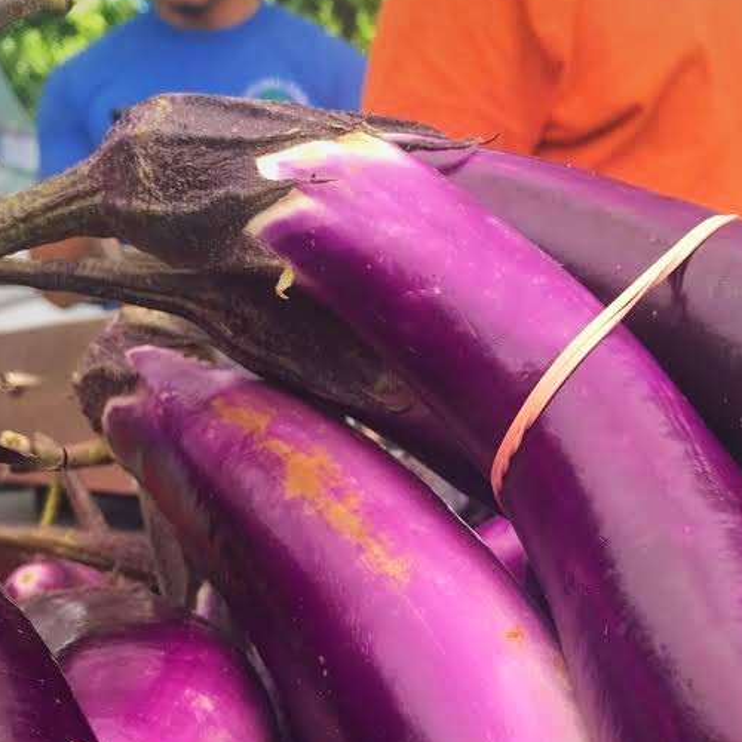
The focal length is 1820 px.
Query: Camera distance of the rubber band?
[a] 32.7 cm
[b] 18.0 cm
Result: a
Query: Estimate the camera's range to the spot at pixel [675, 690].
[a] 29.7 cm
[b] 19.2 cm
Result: a
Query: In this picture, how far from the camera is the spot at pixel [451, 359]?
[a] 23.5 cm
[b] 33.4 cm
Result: b
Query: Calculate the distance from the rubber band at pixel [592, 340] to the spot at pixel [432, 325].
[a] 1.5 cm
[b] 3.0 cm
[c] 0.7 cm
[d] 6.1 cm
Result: b
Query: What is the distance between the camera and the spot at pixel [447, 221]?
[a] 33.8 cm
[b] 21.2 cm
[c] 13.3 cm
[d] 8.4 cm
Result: a
